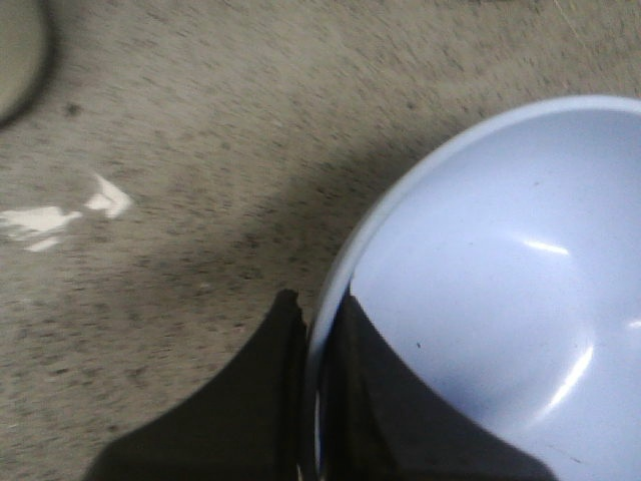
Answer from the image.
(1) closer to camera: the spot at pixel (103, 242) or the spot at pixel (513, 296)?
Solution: spot at pixel (513, 296)
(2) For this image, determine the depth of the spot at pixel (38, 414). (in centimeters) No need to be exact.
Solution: 21
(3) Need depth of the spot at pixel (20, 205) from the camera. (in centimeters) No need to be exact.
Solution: 23
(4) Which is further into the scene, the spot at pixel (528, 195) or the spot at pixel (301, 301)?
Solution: spot at pixel (301, 301)
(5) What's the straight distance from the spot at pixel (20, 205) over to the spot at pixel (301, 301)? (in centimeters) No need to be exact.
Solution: 14
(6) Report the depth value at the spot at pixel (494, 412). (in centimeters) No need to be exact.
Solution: 16
